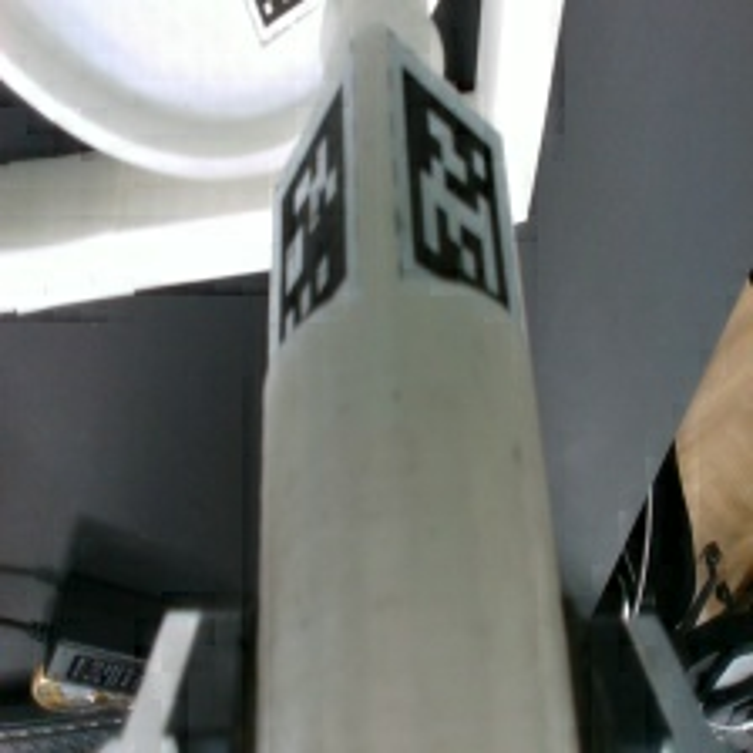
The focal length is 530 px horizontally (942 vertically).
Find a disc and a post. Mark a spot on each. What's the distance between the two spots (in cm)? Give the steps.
Disc: at (186, 85), depth ≈ 21.2 cm
Post: at (388, 438), depth ≈ 7.4 cm
Gap across the image ≈ 10.5 cm
Depth gap = 21.2 − 7.4 = 13.8 cm
Straight-line distance = √(gap across the image² + depth gap²) = √(10.5² + 13.8²) = 17.3 cm
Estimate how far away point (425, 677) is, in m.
0.07
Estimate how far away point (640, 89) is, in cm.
23.6
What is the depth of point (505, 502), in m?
0.08
